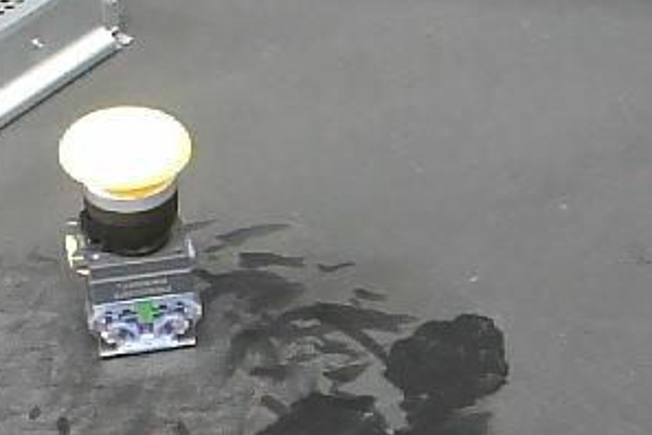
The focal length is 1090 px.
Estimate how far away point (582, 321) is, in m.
0.377
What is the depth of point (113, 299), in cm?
34.4
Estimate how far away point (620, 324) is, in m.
0.376
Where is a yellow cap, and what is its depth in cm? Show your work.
Position in the image: (124, 150)
Endpoints: (60, 152), (189, 152)
Size in pixels = 189 - 60 = 129 px
Actual size ≈ 3.8 cm
Depth = focal length * actual size / size in pixels = 1090 * 3.8 / 129 = 32.1 cm
